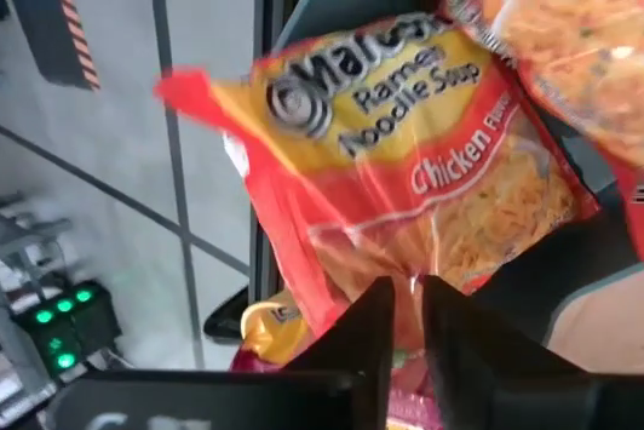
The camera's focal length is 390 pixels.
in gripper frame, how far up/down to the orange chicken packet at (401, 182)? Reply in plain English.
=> The up/down offset of the orange chicken packet at (401, 182) from the tool axis, in the end effector's frame, is 2.3 cm up.
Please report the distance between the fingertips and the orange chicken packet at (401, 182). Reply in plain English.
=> The distance separating the orange chicken packet at (401, 182) from the fingertips is 3.8 cm.
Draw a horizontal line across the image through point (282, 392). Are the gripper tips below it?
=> No.
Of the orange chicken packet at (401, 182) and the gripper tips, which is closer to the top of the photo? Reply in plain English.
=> The orange chicken packet at (401, 182) is nearer the top of the photo than the gripper tips.
